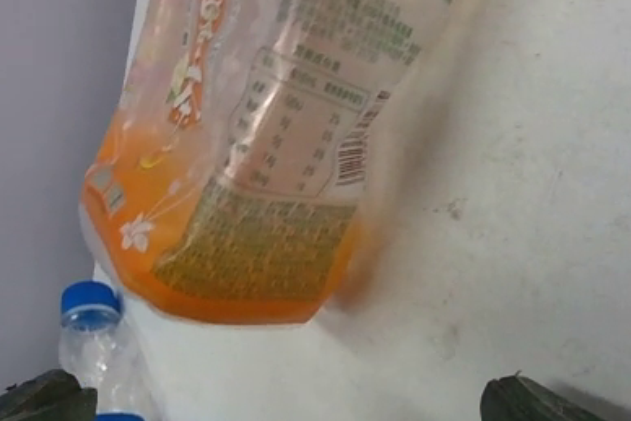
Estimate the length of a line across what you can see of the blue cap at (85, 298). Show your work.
Actual size ≈ 3.1 cm
Opposite edges: (62, 299), (119, 297)
Size in pixels = √((119 − 62)² + (299 − 297)²) = 57 px
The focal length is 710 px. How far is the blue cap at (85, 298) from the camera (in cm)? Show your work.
Depth = focal length × actual size / size in pixels = 710 × 3.1 / 57 = 38.6 cm
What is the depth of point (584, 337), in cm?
14.3
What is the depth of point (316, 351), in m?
0.228
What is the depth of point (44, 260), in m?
0.475
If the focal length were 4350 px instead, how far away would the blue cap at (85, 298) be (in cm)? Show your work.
Depth = focal length × actual size / size in pixels = 4350 × 3.1 / 57 = 236.6 cm
